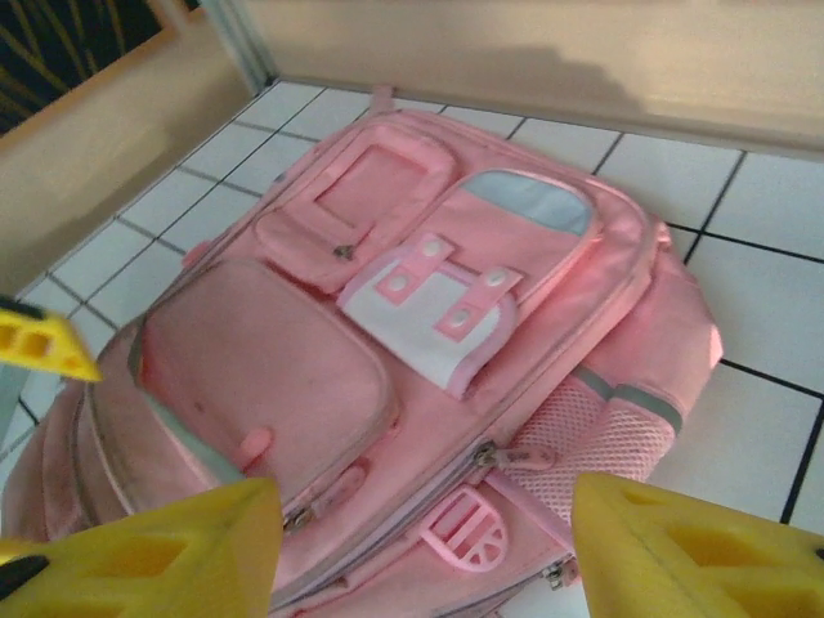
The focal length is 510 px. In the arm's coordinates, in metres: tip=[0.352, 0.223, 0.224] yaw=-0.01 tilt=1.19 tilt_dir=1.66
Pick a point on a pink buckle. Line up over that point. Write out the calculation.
Pink buckle: pixel (462, 531)
Going straight down, the gripper lands: below the picture
Offset right in the picture ~ -0.020 m
Offset up in the picture ~ 0.044 m
Picture right, in the arm's axes = (cos(yaw), sin(yaw)) = (cos(-0.01), sin(-0.01)) = (1.000, -0.010)
Picture up, in the arm's axes = (-sin(yaw), cos(yaw)) = (0.010, 1.000)
Move = offset right * picture right + offset up * picture up = -0.020 * (1.000, -0.010) + 0.044 * (0.010, 1.000) = (-0.020, 0.044) m
New position = tip + move = (0.352, 0.223) + (-0.020, 0.044) = (0.332, 0.267) m
Length of the move = sqrt((-0.020)**2 + 0.044**2) = 0.048 m
Lined up before moving (within 0.02 m)? 0.048 >= 0.02, so no
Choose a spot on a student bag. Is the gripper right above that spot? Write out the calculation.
Student bag: pixel (388, 296)
Going straight down, the gripper lands: below the picture
Offset right in the picture ~ -0.056 m
Offset up in the picture ~ 0.188 m
Picture right, in the arm's axes = (cos(yaw), sin(yaw)) = (cos(-0.01), sin(-0.01)) = (1.000, -0.010)
Picture up, in the arm's axes = (-sin(yaw), cos(yaw)) = (0.010, 1.000)
Move = offset right * picture right + offset up * picture up = -0.056 * (1.000, -0.010) + 0.188 * (0.010, 1.000) = (-0.054, 0.189) m
New position = tip + move = (0.352, 0.223) + (-0.054, 0.189) = (0.298, 0.412) m
Length of the move = sqrt((-0.054)**2 + 0.189**2) = 0.197 m
Lined up (within 0.02 m)? 0.197 >= 0.02, so no
